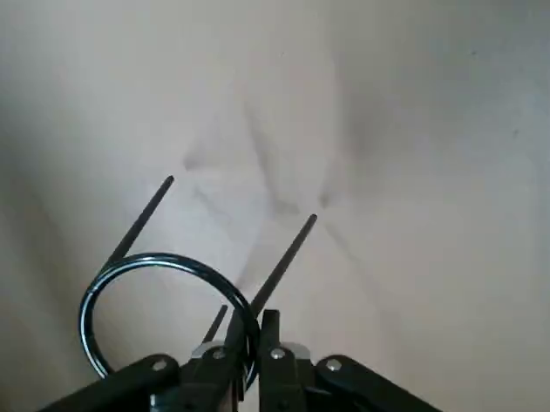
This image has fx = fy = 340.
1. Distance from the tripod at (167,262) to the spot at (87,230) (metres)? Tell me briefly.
It's about 0.205 meters.
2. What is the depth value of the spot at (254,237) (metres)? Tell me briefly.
0.283 meters or so.
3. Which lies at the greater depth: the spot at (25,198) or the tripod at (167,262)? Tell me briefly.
The spot at (25,198) is the farther one.
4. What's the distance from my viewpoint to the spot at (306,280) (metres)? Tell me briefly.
Roughly 0.288 meters from the viewpoint.
